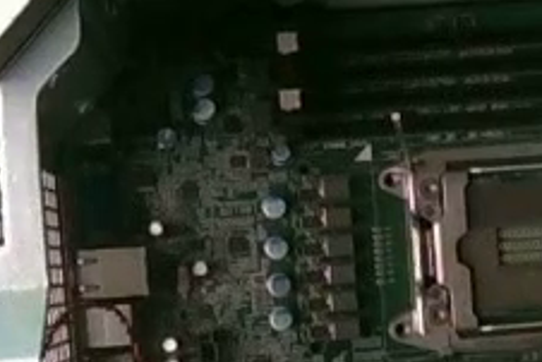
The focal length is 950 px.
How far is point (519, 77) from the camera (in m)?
0.352
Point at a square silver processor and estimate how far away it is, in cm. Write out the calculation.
Location: (524, 240)
Edges: (512, 145), (528, 348)
Apparent size = √((528 - 512)² + (348 - 145)²) = 204 px
Real size ≈ 7.6 cm
Distance = focal length × real size / apparent size = 950 × 7.6 / 204 = 35.4 cm
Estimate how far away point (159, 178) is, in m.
0.353
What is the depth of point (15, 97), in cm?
21.8
